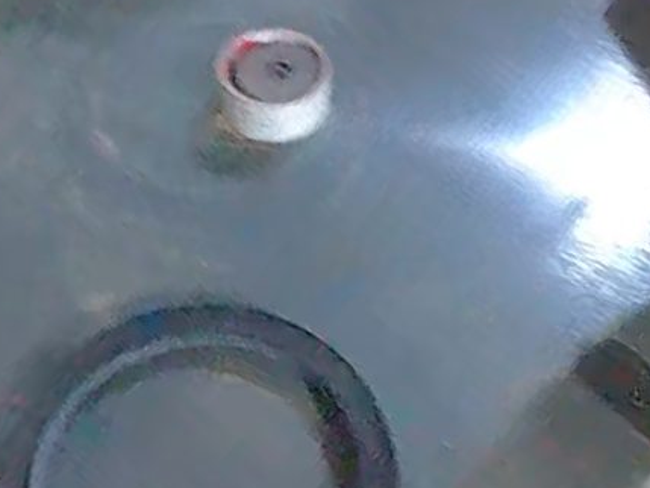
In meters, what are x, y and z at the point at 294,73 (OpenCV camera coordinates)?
(-0.024, -0.130, 0.652)

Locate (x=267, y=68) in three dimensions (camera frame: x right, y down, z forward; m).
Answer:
(-0.044, -0.134, 0.650)

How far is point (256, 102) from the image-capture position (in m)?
0.644

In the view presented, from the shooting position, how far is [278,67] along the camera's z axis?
0.652 metres

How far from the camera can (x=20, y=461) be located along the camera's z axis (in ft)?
1.636

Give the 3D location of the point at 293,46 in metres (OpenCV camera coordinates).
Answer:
(-0.025, -0.152, 0.659)

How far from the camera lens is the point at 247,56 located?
0.652 m

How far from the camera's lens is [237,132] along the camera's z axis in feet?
2.097

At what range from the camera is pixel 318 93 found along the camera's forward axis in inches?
25.66

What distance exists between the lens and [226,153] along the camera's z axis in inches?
24.99

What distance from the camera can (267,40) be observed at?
66.6 centimetres

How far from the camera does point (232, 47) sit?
26.02 inches
